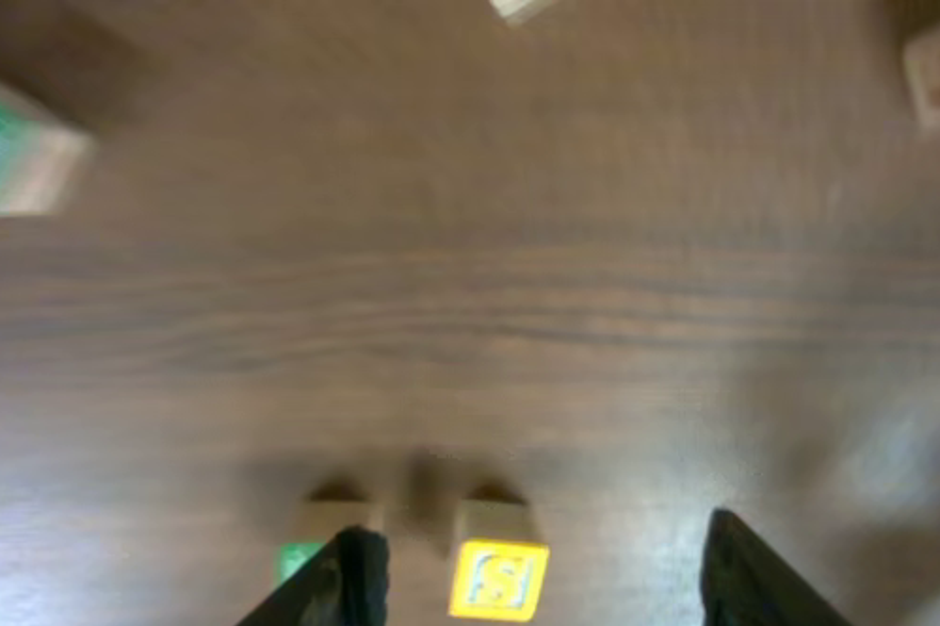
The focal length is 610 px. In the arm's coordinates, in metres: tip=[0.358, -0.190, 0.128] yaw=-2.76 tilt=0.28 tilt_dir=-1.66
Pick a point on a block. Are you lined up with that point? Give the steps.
Block: pixel (503, 553)
Spot straight below the gripper: (472, 356)
Gap right in the image ≈ 0.009 m
Gap up in the image ≈ -0.065 m
Image right, in the arm's axes = (cos(yaw), sin(yaw)) = (cos(-2.76), sin(-2.76)) = (-0.928, -0.372)
Image up, in the arm's axes = (-sin(yaw), cos(yaw)) = (0.372, -0.928)
Move = gap right * image right + gap up * image up = 0.009 * (-0.928, -0.372) + (-0.065) * (0.372, -0.928) = (-0.033, 0.057) m
Goal = tip + move = (0.358, -0.190) + (-0.033, 0.057) = (0.325, -0.133) m
Distance to move = sqrt((-0.033)^2 + 0.057^2) = 0.066 m
Lined up (within 0.02 m)? 0.066 >= 0.02, so no
